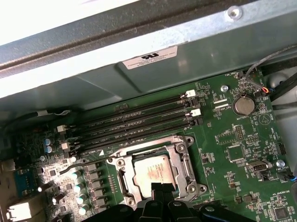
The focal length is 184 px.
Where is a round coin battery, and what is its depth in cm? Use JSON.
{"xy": [243, 104], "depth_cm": 19.6}
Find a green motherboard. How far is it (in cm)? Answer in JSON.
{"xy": [232, 152], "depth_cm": 20.2}
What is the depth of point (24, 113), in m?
0.168
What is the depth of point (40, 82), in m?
0.067
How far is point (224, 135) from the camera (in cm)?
20.3
